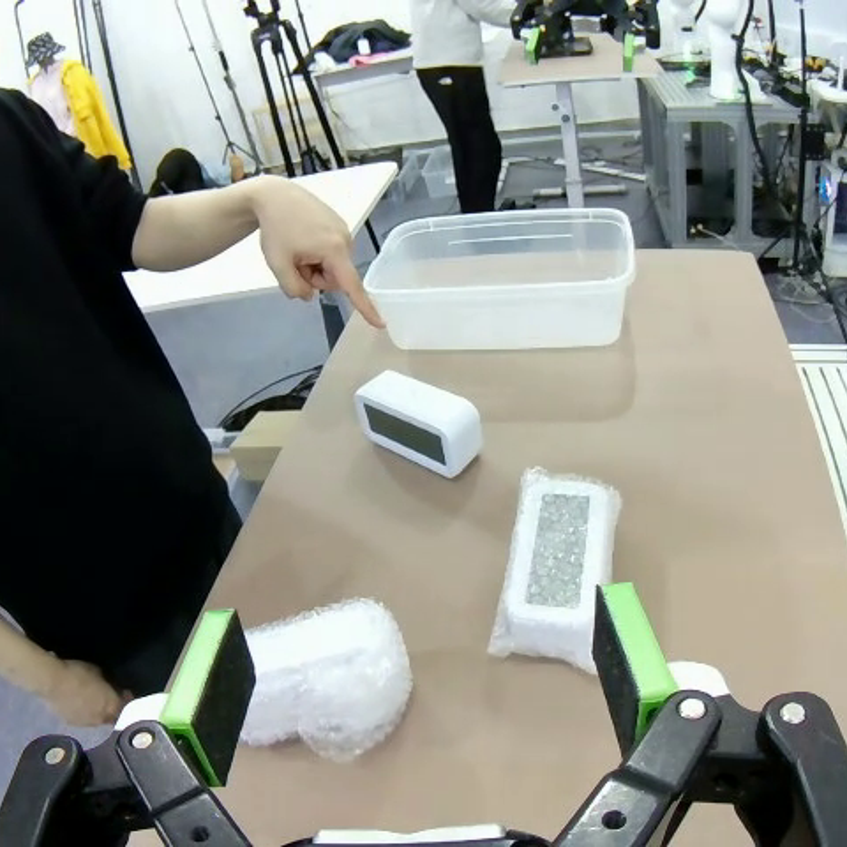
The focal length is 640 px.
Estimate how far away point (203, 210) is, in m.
0.632
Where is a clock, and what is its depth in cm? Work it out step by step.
Position in the image: (427, 424)
Opposite edges: (356, 393), (480, 449)
Apparent span = sqrt((480 - 356)^2 + (449 - 393)^2) = 136 px
Actual span ≈ 14.0 cm
Depth = focal length * actual span / apparent span = 640 * 14.0 / 136 = 65.9 cm
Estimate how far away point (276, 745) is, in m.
0.465
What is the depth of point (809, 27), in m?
1.696
